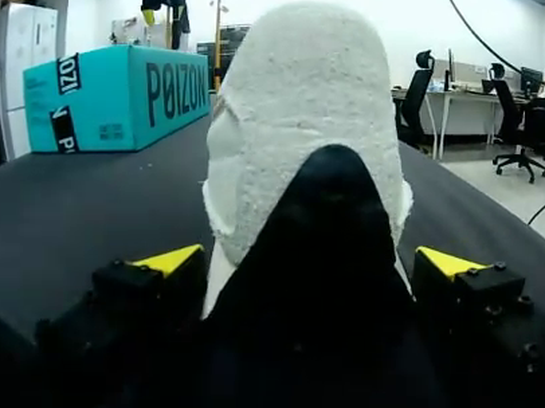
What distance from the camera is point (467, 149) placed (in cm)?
294.1

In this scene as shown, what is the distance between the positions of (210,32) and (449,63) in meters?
2.805

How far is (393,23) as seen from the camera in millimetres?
2504

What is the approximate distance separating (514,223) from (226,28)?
9.797ft

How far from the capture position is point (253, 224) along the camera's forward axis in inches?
2.92

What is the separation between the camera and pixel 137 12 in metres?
2.583

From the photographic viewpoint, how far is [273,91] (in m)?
0.065

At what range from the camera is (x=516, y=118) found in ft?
5.871

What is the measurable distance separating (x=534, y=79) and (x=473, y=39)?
1128 millimetres

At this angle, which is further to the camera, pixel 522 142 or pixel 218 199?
pixel 522 142

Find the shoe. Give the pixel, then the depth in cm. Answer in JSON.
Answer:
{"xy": [306, 106], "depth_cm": 6.5}

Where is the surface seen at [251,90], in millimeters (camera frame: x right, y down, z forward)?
(-6, -28, 66)

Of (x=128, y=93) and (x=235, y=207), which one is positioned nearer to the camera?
(x=235, y=207)

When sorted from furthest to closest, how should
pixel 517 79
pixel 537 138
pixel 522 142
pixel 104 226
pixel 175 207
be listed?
1. pixel 517 79
2. pixel 522 142
3. pixel 537 138
4. pixel 175 207
5. pixel 104 226

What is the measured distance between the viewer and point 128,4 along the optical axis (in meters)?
2.531

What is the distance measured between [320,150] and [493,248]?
0.154 meters

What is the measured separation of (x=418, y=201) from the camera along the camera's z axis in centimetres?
21.3

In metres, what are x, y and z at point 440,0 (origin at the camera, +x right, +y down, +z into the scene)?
(1.985, -2.360, 2.267)
